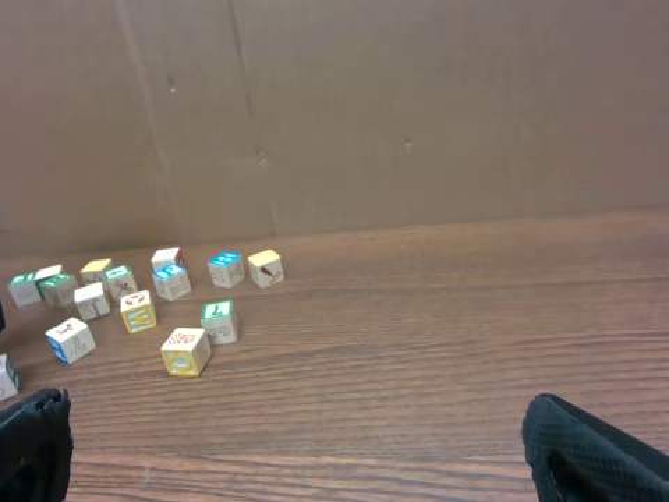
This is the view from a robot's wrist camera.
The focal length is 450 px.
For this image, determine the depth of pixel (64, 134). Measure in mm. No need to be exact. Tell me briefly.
The distance from the camera to pixel (64, 134) is 619 mm.
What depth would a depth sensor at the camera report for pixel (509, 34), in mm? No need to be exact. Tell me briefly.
From the viewpoint of this photo, pixel (509, 34) is 519 mm away.
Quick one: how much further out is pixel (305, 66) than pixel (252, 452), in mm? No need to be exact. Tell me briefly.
Relative to the camera, pixel (305, 66) is deeper than pixel (252, 452) by 235 mm.
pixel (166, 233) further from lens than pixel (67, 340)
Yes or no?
yes
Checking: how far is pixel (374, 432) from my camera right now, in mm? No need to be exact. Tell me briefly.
From the lens, pixel (374, 432) is about 320 mm away.
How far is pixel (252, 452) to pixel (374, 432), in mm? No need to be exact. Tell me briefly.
Pixel (252, 452) and pixel (374, 432) are 86 mm apart.
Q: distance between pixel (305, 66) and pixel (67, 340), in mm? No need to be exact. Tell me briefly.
The straight-line distance between pixel (305, 66) and pixel (67, 340) is 406 mm.
